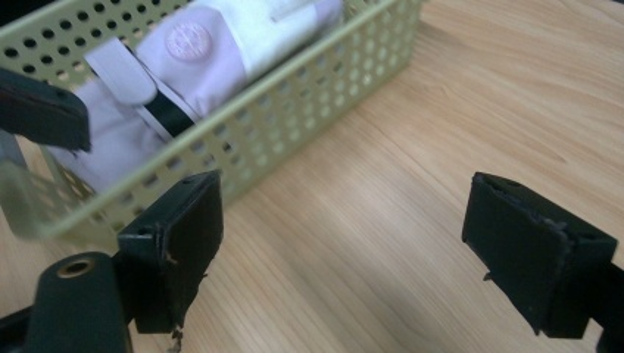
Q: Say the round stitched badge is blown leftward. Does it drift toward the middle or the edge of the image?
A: the edge
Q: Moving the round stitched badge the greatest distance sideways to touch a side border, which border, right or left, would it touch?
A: right
